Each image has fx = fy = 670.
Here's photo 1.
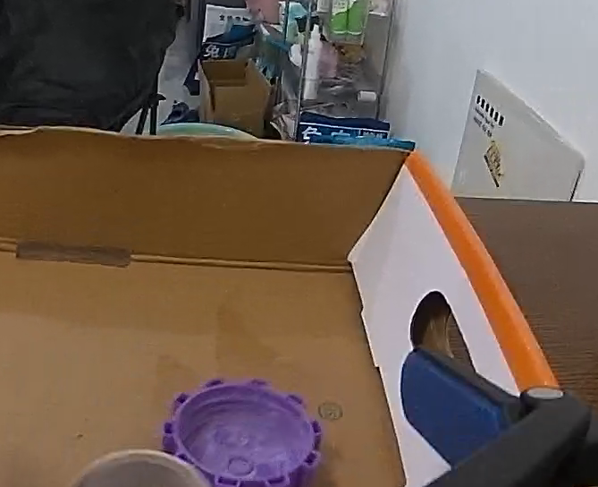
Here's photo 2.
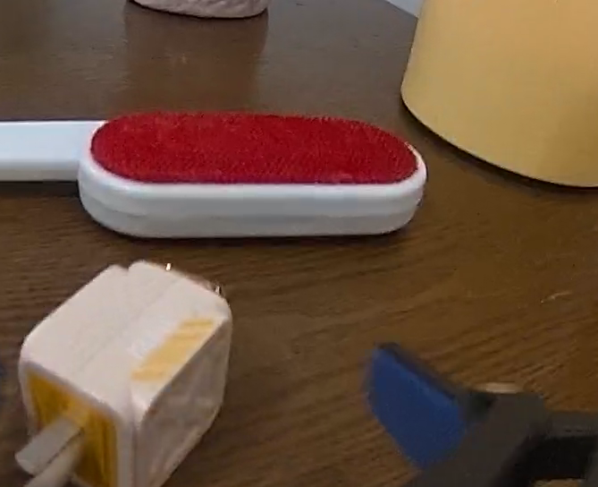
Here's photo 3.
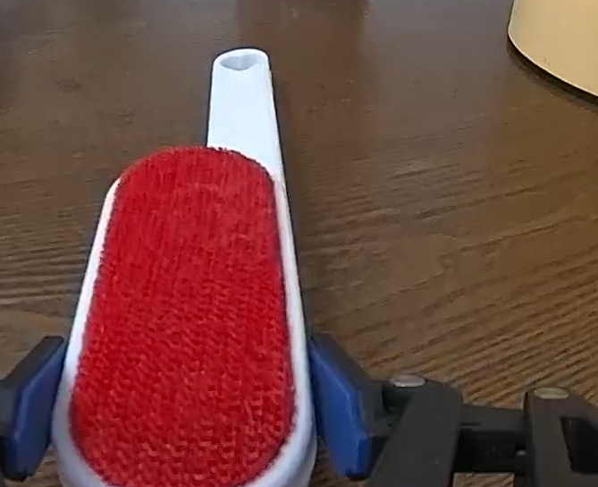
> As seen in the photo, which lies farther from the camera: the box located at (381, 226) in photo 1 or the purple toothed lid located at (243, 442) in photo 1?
My answer is the box.
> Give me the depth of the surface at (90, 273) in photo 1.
It's roughly 0.311 m from the lens.
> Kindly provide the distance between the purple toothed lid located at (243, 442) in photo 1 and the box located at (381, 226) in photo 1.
It comes to 0.138 m.
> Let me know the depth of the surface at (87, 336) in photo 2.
Roughly 0.135 m from the viewpoint.
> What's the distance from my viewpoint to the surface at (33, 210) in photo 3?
Roughly 0.221 m.
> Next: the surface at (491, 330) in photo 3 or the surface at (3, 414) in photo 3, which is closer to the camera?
It looks like the surface at (3, 414) in photo 3 is nearer.
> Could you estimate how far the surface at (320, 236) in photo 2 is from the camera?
About 0.251 m.
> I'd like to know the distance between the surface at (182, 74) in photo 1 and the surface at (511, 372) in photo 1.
Estimated: 2.580 m.
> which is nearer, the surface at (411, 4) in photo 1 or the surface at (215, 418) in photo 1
The surface at (215, 418) in photo 1, I think.
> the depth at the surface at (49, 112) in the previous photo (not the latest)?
Roughly 0.295 m from the viewpoint.
